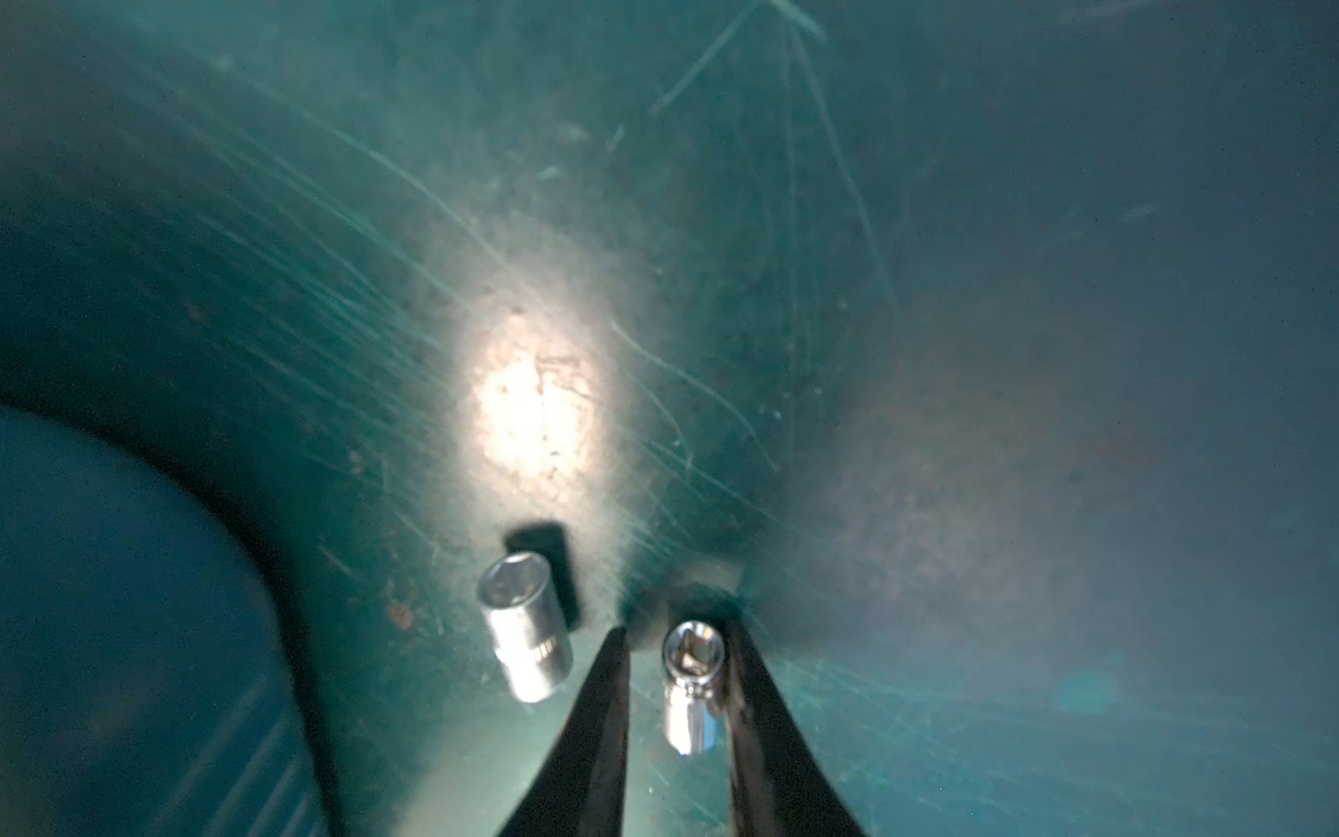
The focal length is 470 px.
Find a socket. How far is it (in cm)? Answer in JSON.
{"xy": [693, 686], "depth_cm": 8.5}
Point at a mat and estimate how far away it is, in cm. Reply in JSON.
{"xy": [941, 290], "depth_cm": 6.1}
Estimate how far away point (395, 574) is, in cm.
9.1
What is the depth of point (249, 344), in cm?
7.2
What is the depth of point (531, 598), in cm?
7.8
